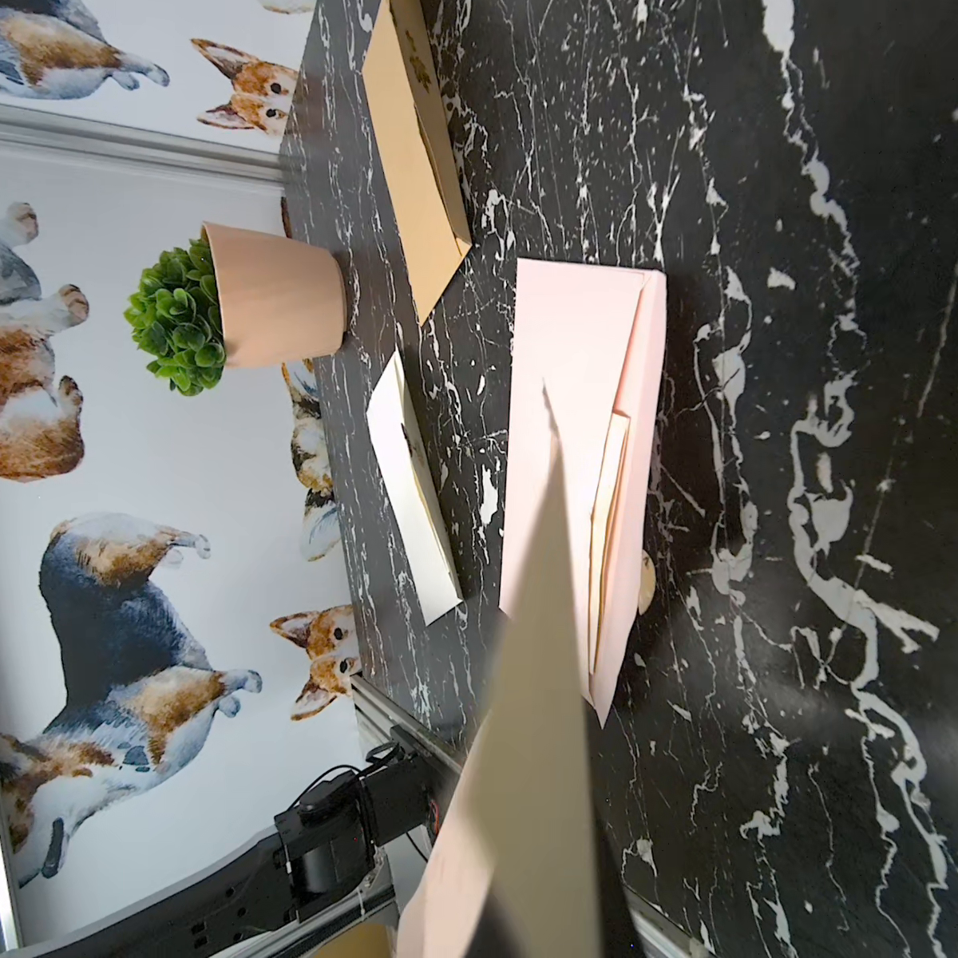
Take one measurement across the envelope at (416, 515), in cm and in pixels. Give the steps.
Physical size ≈ 21.6 cm
Opposite edges: (380, 379), (443, 614)
Size in the image = √((443 − 380)² + (614 − 379)²) = 243 px
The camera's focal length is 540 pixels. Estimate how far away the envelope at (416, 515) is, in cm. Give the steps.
Distance from the camera = focal length × physical size ÷ size in the image = 540 × 21.6 ÷ 243 = 48.0 cm
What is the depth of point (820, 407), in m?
0.18
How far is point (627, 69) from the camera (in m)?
0.23
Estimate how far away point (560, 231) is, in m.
0.28
